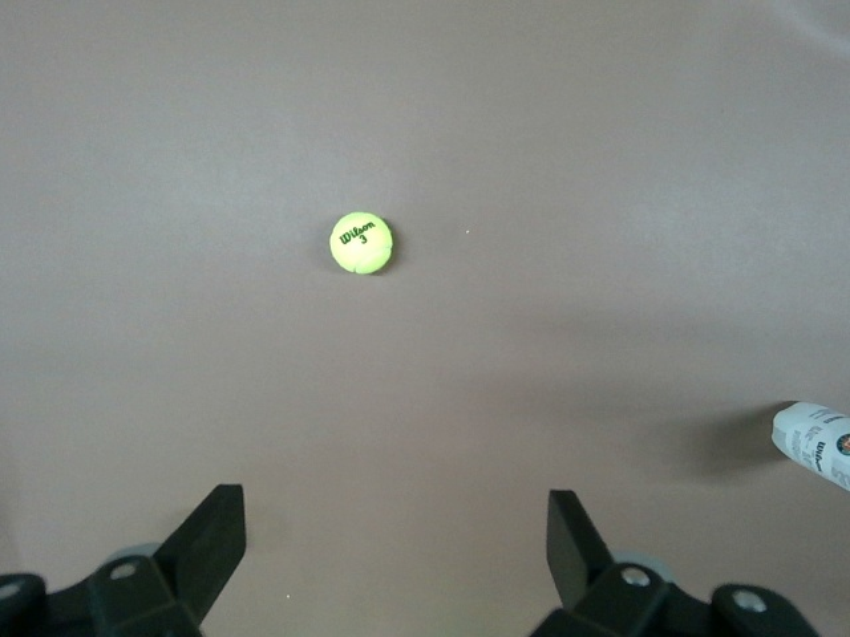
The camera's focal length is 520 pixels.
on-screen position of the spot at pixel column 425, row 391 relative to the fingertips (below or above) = above
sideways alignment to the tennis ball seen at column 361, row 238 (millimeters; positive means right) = -62
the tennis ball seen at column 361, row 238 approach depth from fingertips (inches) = 16
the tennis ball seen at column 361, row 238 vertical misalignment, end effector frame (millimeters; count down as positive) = -120
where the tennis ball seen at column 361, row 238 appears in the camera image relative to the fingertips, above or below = above
